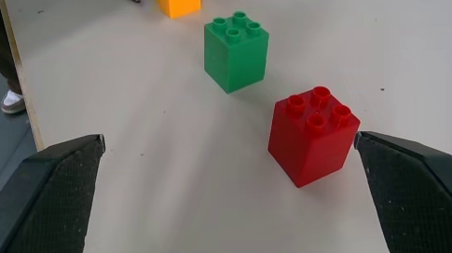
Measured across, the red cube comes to 4.8 centimetres.
